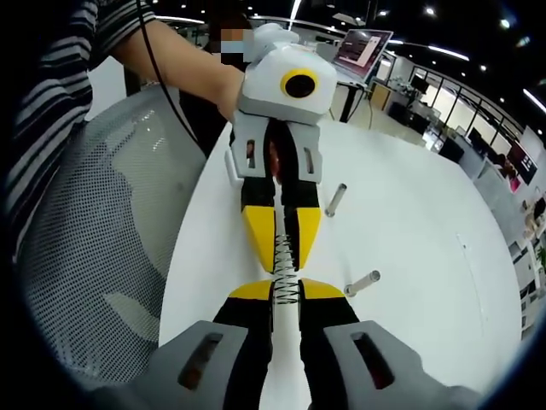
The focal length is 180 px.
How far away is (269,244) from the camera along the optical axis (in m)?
0.121

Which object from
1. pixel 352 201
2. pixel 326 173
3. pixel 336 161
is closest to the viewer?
pixel 352 201

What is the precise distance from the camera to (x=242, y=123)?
0.446 feet

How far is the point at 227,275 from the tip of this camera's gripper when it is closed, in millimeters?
92

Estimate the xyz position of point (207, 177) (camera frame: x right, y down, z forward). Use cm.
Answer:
(-12.4, -4.3, 29.1)

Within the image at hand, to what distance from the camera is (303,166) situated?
145 millimetres

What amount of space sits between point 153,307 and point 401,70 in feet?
20.961

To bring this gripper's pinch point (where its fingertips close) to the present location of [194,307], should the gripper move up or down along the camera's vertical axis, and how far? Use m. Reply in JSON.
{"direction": "down", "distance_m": 0.051}

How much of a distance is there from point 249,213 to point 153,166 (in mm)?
192

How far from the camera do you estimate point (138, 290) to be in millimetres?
147

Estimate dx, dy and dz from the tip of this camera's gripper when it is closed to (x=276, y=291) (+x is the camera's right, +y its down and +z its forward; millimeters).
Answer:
(-6, 0, -12)

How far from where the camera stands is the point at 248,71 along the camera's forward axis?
11.0 cm

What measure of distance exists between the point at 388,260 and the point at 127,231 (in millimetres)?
357

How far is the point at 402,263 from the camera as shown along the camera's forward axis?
0.727 ft

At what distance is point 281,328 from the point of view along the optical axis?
0.507ft

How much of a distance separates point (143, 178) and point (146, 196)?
0.082 feet

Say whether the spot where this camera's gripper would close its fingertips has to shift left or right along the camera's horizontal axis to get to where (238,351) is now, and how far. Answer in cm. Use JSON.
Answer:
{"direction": "left", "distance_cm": 1.7}

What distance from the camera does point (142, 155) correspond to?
0.191 m

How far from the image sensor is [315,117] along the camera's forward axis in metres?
0.143

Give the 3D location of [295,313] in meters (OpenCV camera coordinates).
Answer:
(0.017, 0.119, 0.168)

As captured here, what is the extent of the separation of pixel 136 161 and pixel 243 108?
0.172 metres

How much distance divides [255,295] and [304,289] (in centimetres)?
2.7

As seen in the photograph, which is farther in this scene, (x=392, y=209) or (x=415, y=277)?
(x=392, y=209)

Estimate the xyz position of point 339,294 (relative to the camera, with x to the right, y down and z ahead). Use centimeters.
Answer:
(3.0, 4.7, 8.1)

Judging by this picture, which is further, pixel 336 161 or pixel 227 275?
pixel 336 161

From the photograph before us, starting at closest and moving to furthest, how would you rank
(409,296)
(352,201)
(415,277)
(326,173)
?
(409,296) < (415,277) < (352,201) < (326,173)

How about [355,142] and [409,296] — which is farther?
[355,142]
